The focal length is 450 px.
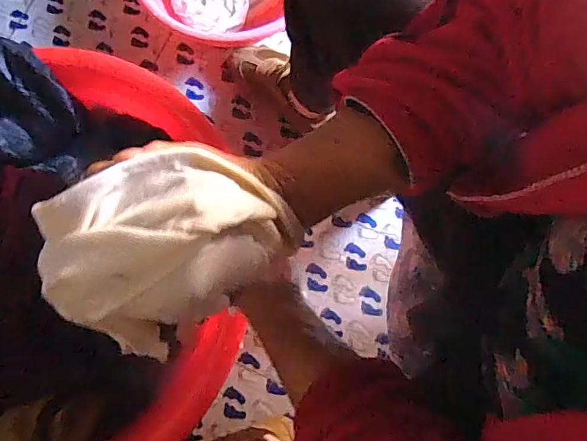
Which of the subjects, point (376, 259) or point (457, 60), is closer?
point (457, 60)

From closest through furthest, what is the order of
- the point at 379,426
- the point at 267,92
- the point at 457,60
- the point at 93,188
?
the point at 93,188, the point at 457,60, the point at 379,426, the point at 267,92

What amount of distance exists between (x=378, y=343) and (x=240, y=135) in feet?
1.508

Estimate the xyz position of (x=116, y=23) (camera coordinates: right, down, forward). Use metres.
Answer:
(-0.380, -0.423, 0.901)

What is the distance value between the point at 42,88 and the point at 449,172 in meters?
0.643

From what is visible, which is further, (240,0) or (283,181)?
(240,0)

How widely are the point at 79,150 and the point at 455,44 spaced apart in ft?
2.076

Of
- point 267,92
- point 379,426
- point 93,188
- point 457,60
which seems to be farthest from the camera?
point 267,92

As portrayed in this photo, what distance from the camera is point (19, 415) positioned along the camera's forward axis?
23.17 inches

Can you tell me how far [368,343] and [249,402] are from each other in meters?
0.225

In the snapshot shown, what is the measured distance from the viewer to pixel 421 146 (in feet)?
1.090

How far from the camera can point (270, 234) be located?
302mm

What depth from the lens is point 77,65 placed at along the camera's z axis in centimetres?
65.9

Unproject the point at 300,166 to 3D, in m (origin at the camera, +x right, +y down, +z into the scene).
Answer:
(0.004, -0.041, 0.336)

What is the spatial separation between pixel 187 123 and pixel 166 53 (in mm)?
322

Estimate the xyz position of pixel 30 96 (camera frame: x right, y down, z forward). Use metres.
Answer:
(-0.424, -0.199, 0.677)

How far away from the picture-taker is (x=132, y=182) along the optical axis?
0.270 metres

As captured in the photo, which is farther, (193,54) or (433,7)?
(193,54)

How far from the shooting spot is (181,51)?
88.7 centimetres

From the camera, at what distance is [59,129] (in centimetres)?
70.9

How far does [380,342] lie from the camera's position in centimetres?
83.2

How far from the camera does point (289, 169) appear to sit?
336 mm

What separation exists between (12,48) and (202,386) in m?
0.575
